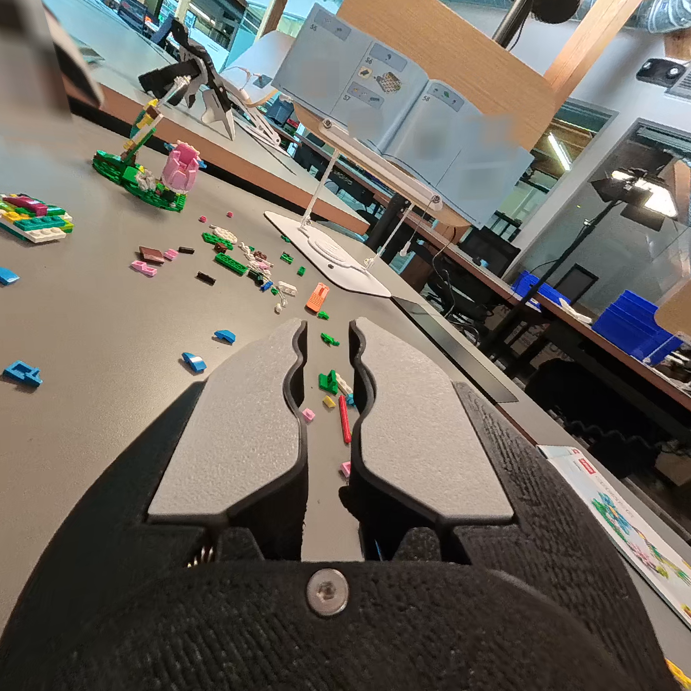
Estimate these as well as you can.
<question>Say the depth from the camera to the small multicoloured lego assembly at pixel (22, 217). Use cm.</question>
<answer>22.6 cm</answer>
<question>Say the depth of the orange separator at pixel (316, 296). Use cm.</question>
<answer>41.8 cm</answer>
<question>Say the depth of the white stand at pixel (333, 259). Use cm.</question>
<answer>58.5 cm</answer>
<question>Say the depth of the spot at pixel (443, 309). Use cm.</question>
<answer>311.7 cm</answer>
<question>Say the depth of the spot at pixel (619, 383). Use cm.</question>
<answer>143.8 cm</answer>
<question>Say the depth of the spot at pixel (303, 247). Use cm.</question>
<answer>56.2 cm</answer>
